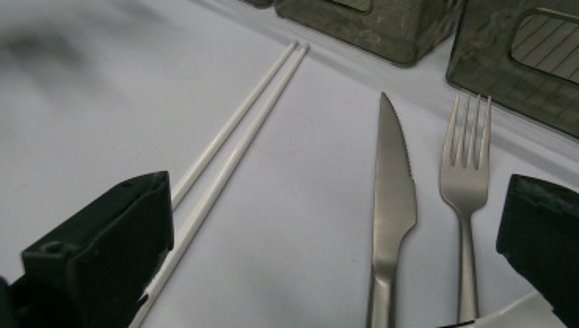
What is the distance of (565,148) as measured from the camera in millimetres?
179

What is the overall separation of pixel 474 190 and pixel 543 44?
0.15m

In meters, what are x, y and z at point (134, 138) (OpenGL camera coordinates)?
(-0.104, 0.017, -0.232)

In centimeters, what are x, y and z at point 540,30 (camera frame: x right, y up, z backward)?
(19.2, 10.2, -25.1)

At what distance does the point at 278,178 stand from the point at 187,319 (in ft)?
0.27

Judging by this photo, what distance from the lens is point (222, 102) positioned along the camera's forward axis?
24.5 cm

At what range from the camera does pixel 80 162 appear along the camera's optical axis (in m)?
0.22

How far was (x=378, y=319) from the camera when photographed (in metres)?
0.14

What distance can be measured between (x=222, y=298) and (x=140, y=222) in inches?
3.70

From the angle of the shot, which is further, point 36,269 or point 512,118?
point 512,118

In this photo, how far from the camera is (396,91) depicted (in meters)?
0.23

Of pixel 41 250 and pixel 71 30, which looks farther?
pixel 71 30

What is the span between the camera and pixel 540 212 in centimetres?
7.2

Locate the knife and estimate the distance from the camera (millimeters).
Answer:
(391,204), 170 millimeters

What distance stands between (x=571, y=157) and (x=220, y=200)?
0.620 feet

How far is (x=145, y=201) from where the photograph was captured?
0.07 meters

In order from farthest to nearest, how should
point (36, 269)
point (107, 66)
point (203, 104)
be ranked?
point (107, 66) > point (203, 104) > point (36, 269)

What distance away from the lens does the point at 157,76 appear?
0.913ft
